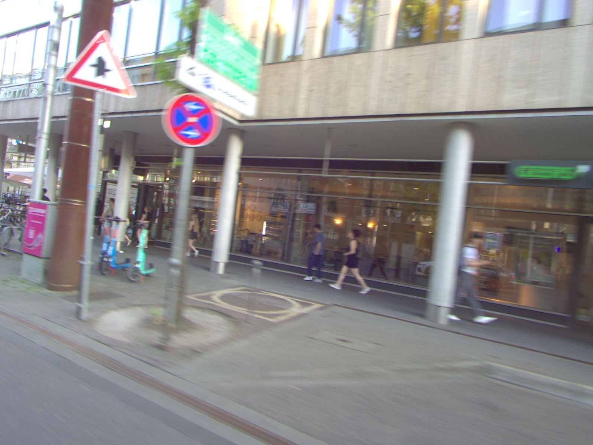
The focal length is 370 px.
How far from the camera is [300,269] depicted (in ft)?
39.9

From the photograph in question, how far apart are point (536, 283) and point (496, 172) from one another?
113 inches

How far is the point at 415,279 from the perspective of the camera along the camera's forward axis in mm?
12595

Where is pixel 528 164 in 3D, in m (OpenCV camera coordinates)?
(4.18, -1.00, 6.72)

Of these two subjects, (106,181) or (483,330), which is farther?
(106,181)

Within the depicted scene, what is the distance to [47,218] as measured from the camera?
6435 millimetres

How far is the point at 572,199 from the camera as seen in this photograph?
1039 cm

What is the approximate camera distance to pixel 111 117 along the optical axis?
34.1 feet

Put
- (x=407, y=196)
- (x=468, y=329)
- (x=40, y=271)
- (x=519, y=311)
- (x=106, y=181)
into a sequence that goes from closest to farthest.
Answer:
(x=40, y=271) → (x=468, y=329) → (x=519, y=311) → (x=407, y=196) → (x=106, y=181)

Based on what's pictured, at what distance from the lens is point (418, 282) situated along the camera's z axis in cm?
1248

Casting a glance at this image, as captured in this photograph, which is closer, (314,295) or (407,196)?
(314,295)

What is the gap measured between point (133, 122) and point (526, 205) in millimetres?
10823

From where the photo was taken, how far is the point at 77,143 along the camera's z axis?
613 cm

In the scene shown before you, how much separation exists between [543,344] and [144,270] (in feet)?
25.7

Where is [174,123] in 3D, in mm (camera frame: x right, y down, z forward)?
(-1392, -1079, 4146)

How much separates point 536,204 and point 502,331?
3.77m

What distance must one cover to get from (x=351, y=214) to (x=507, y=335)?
33.2 ft

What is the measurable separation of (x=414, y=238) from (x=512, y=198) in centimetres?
493

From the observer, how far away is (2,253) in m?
8.66

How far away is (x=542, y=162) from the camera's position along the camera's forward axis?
667 centimetres

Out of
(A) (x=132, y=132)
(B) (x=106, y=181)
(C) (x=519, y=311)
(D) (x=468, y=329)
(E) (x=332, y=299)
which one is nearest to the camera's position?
(D) (x=468, y=329)

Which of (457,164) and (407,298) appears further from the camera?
(407,298)

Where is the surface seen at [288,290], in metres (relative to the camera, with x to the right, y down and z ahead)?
(-0.20, 1.54, 8.50)
